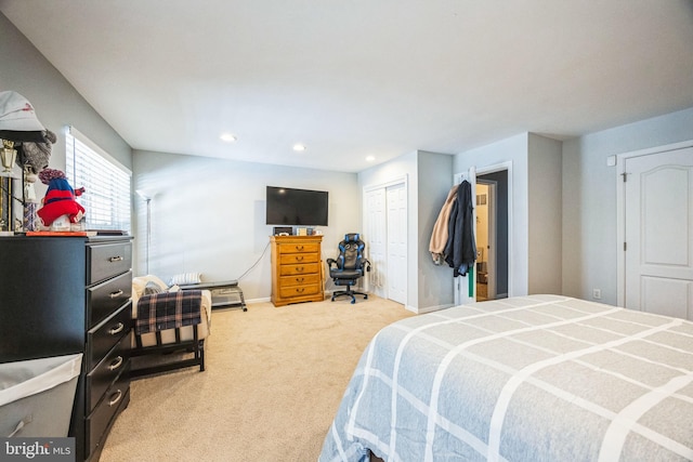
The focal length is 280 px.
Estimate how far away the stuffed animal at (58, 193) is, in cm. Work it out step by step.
Endpoints: (47, 167), (47, 227)
Actual size ≈ 27.4 cm
Apparent size = 227 - 167 = 60 px
Depth = focal length · actual size / apparent size = 280 · 27.4 / 60 = 127.9 cm
